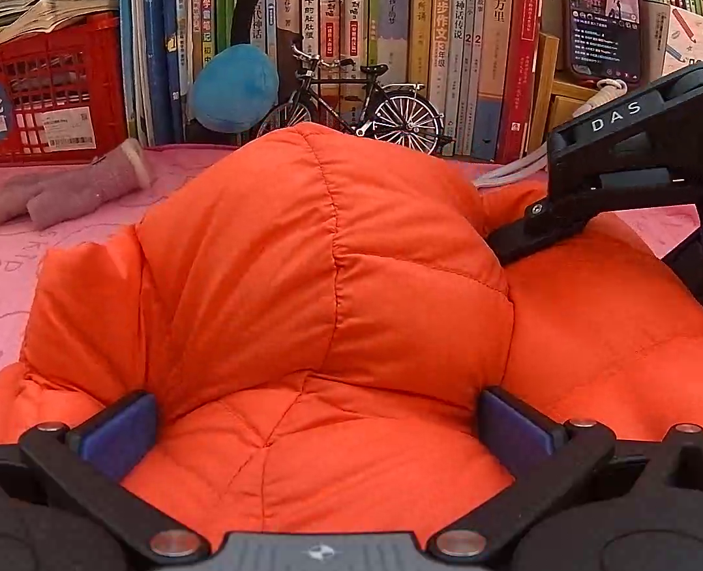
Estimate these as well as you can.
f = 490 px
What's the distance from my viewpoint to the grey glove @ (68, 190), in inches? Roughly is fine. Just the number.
12

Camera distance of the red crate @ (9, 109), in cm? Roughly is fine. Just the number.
38

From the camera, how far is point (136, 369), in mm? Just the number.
126

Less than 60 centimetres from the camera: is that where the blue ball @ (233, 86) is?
Yes.

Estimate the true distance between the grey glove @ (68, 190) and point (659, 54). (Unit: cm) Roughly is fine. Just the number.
49

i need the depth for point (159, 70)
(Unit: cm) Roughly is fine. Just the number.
37

